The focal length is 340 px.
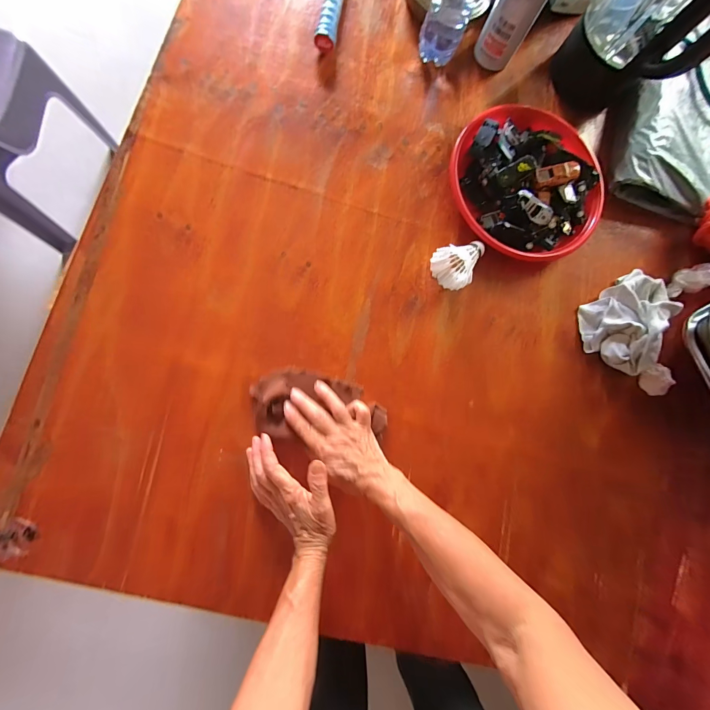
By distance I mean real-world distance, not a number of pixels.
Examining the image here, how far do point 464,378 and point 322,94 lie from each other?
1.609 feet

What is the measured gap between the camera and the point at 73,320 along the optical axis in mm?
438

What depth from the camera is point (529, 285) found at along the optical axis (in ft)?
1.770

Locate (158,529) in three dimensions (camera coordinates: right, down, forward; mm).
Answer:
(-249, 220, 425)

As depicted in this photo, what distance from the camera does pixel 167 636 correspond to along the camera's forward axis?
1.121m

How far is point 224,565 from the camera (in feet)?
1.415

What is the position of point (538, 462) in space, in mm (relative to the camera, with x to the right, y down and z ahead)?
(272, 159, 499)

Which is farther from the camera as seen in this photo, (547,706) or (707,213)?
(707,213)

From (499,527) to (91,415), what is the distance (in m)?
0.575

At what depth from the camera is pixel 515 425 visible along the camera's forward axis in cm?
49.9

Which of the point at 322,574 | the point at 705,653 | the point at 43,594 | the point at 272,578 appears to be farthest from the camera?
the point at 43,594

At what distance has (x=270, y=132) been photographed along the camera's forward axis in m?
0.506

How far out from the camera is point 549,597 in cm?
49.0

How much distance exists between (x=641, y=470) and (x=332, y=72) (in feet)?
2.594

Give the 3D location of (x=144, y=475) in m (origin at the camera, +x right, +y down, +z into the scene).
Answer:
(-0.269, 0.154, 0.429)

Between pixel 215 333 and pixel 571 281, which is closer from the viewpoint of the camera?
pixel 215 333

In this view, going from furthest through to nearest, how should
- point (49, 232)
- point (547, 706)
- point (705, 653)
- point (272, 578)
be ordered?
point (49, 232), point (705, 653), point (272, 578), point (547, 706)

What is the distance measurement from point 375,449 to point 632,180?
58.8cm

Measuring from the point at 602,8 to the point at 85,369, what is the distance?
889 mm

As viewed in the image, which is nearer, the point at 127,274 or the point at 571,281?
the point at 127,274

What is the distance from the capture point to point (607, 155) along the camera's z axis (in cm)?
57.8

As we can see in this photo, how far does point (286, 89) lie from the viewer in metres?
0.518

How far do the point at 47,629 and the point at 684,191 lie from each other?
1.928 metres
